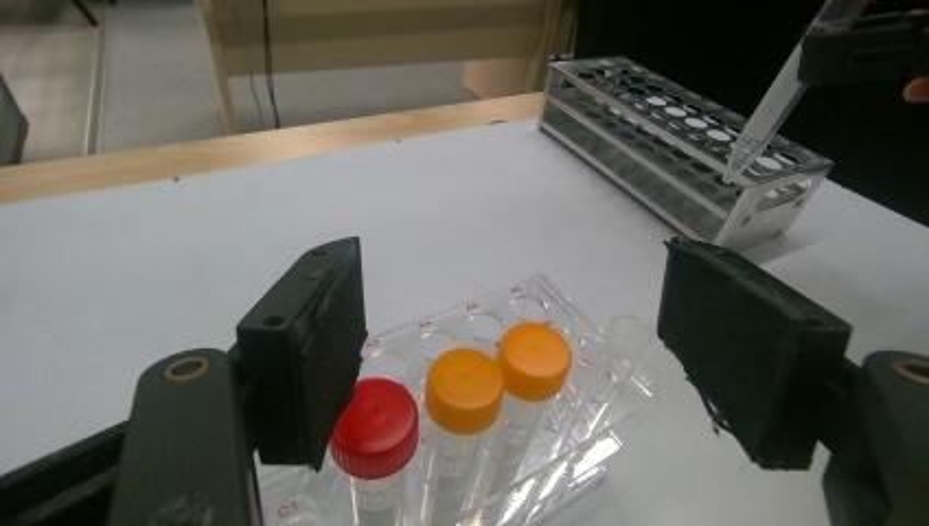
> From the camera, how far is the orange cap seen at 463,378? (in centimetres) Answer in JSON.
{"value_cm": 12.5}
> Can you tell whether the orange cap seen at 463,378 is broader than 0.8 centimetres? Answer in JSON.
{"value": true}
